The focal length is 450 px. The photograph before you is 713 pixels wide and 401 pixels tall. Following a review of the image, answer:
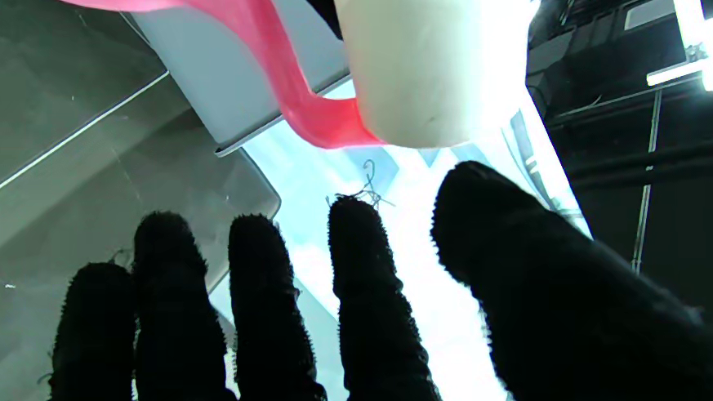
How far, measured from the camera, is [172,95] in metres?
0.513

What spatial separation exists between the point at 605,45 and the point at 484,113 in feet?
12.829

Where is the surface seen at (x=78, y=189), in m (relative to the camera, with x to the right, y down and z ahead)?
(-0.276, -0.011, 0.426)

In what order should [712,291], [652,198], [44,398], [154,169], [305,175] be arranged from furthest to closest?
[652,198] → [712,291] → [305,175] → [154,169] → [44,398]

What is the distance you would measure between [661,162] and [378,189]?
2.955 metres

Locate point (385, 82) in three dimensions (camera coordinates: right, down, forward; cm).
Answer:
(0.7, -2.8, 10.7)

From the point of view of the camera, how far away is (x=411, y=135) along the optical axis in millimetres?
115

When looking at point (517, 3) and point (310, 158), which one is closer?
point (517, 3)

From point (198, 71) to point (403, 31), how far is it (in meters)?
0.376

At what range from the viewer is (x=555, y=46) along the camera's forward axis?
3.692 metres

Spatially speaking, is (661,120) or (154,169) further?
(661,120)

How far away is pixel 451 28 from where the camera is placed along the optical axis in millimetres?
94

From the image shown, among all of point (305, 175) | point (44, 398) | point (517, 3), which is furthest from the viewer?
point (305, 175)

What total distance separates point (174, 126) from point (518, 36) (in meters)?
0.477

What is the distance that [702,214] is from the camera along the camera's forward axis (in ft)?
8.805

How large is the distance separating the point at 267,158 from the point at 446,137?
0.482 m

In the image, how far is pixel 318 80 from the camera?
389 mm

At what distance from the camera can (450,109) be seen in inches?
4.27

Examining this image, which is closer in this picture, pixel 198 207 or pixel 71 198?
pixel 71 198

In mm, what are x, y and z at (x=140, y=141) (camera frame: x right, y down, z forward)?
(-237, -64, 477)

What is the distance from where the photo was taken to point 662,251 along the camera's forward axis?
2707 millimetres

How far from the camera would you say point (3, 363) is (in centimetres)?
35.4

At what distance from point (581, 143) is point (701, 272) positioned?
1169 mm
